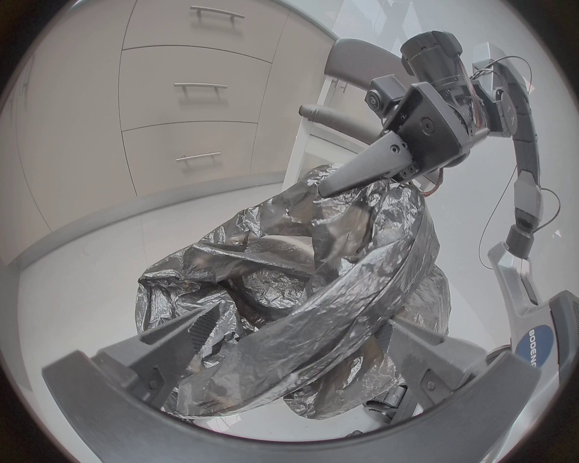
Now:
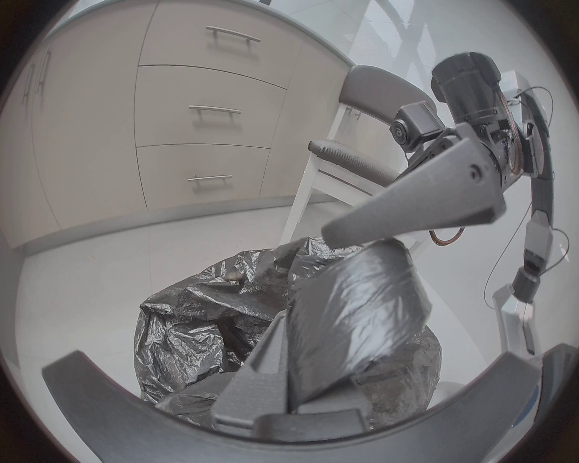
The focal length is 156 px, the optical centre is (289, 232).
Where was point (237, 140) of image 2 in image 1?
[224, 116]
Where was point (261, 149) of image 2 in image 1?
[249, 124]
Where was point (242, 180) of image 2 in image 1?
[231, 157]
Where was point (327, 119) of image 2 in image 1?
[314, 92]
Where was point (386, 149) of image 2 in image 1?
[374, 122]
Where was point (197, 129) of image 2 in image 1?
[183, 107]
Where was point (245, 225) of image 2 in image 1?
[238, 203]
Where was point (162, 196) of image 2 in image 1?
[151, 180]
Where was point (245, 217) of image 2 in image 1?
[237, 196]
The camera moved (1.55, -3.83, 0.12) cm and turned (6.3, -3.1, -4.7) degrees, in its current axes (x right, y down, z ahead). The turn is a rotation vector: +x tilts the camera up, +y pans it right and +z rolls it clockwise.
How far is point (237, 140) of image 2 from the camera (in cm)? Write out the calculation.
Match in image 1: (224, 116)
Lens distortion: too large to triangulate
Depth by eye ≈ 46.0 cm
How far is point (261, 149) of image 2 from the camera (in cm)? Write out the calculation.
Match in image 1: (249, 124)
Lens distortion: too large to triangulate
Depth by eye ≈ 53.7 cm
